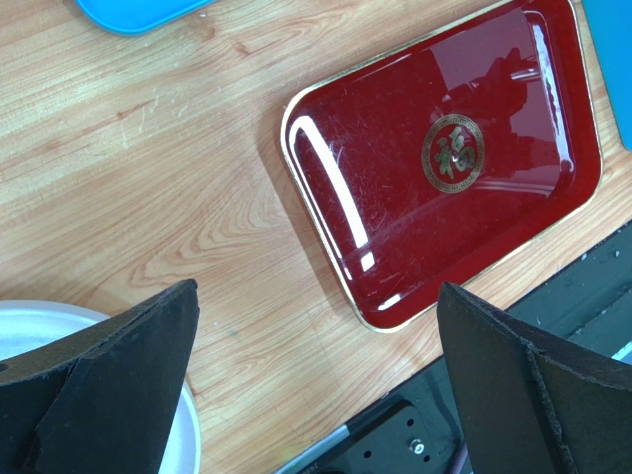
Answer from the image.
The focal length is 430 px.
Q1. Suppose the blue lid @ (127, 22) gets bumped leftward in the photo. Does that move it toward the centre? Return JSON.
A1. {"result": "no"}

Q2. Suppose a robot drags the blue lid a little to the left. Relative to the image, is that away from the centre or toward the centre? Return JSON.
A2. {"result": "away from the centre"}

